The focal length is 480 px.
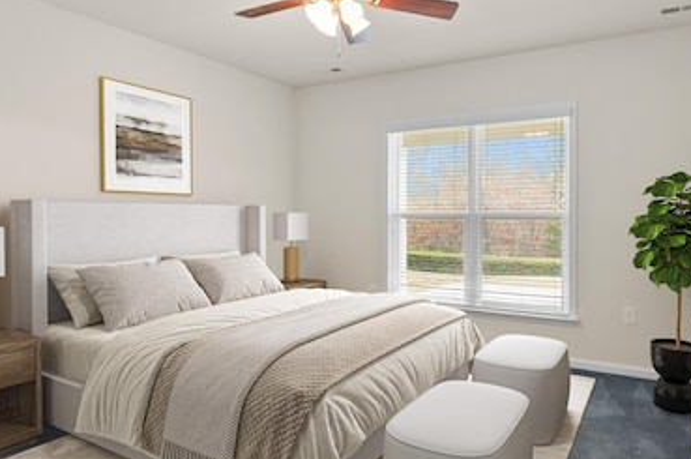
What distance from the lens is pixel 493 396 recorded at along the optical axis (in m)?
2.00

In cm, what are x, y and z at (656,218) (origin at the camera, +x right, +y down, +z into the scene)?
(202, -7, 283)

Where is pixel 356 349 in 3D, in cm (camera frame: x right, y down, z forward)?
(7, 56, 230)

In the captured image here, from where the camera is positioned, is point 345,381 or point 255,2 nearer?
point 345,381

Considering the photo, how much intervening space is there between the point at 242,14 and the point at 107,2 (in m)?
1.29

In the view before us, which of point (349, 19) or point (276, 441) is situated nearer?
point (276, 441)

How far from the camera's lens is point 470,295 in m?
4.34

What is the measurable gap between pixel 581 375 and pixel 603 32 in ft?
8.79

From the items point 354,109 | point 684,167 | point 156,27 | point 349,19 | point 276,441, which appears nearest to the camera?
point 276,441

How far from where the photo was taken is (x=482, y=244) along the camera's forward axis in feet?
14.0

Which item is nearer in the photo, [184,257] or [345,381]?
[345,381]

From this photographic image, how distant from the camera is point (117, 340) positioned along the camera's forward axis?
9.07 feet

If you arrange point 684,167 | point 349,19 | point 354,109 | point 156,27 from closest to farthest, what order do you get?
point 349,19
point 684,167
point 156,27
point 354,109

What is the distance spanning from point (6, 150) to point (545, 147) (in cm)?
386

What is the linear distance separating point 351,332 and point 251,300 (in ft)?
4.40

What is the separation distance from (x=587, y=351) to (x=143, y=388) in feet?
10.4

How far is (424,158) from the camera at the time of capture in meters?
4.59

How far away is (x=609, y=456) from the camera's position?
238cm

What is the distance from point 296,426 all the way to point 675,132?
3.32 metres

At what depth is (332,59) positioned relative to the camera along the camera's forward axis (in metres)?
4.35

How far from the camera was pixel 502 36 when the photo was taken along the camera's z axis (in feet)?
11.7

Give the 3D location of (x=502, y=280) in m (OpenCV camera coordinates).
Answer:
(1.44, 0.45, 4.16)

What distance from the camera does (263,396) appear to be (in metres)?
2.00
